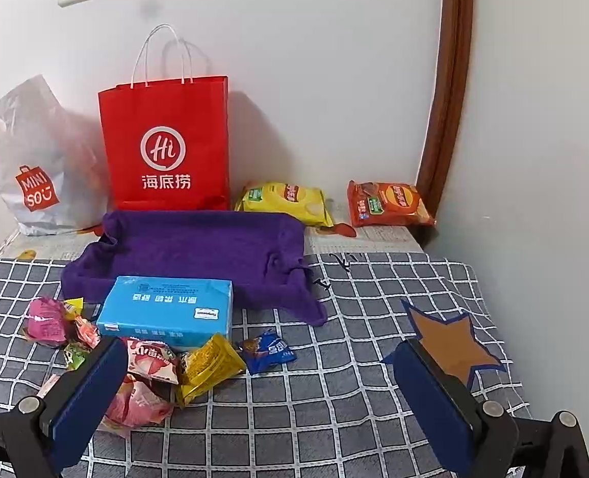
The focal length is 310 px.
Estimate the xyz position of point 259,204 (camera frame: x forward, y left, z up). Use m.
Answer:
(0.593, 0.066, 0.065)

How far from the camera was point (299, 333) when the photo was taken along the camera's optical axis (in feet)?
1.277

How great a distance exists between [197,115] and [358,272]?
36.9 centimetres

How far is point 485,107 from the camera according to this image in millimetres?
507

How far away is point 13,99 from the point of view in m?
0.318

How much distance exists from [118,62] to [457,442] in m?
0.704

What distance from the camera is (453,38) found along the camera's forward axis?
0.512 metres

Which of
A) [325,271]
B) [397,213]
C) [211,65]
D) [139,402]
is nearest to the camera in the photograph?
[139,402]

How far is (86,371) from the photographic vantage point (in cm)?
7.1

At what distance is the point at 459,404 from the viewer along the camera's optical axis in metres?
0.068

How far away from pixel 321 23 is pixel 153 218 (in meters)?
0.504

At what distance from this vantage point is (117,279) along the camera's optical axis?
1.157 feet

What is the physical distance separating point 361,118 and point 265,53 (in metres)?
0.246

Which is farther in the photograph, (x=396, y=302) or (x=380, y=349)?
(x=396, y=302)

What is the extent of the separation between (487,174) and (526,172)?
11.2 centimetres

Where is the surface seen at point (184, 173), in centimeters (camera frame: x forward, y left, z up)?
(53.2, 19.4, 12.0)

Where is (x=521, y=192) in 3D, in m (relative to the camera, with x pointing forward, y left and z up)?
(0.434, -0.395, 0.082)

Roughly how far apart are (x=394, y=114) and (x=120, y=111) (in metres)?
0.560

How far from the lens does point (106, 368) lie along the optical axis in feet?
0.263

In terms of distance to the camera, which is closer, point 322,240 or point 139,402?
point 139,402

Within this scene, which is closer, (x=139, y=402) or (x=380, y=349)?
(x=139, y=402)

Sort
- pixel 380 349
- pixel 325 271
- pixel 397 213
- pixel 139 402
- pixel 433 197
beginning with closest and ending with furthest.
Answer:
pixel 139 402
pixel 380 349
pixel 325 271
pixel 397 213
pixel 433 197

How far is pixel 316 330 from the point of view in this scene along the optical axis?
395 millimetres
